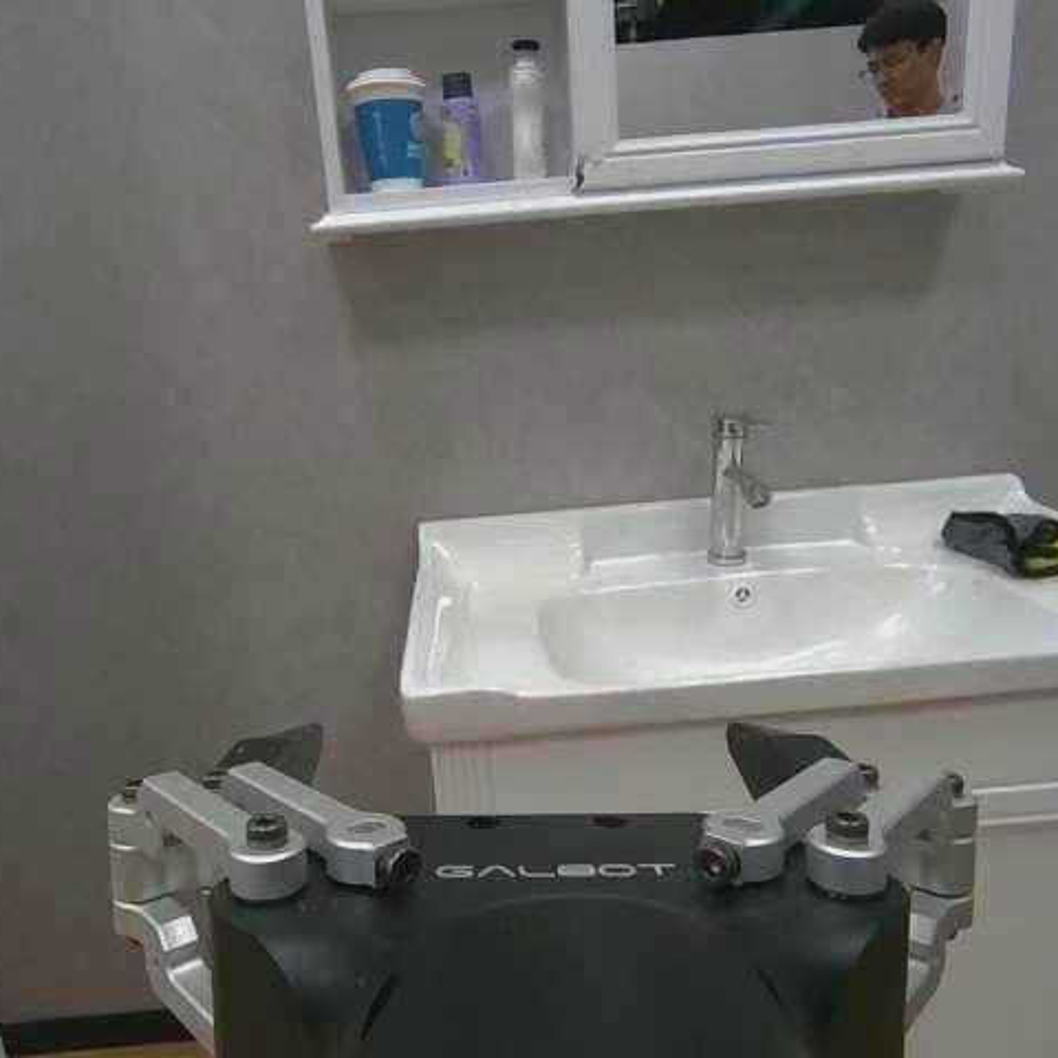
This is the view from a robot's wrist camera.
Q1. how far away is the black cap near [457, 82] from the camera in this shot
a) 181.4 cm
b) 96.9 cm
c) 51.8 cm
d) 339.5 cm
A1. b) 96.9 cm

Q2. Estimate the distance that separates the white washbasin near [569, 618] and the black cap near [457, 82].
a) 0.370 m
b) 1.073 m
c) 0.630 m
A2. c) 0.630 m

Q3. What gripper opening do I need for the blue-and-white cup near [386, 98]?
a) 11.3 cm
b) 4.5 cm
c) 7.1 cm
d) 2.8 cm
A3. c) 7.1 cm

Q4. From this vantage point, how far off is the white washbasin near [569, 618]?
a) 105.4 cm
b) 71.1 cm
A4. a) 105.4 cm

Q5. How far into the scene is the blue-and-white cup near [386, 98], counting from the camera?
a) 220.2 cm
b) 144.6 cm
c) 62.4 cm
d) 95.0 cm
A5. d) 95.0 cm

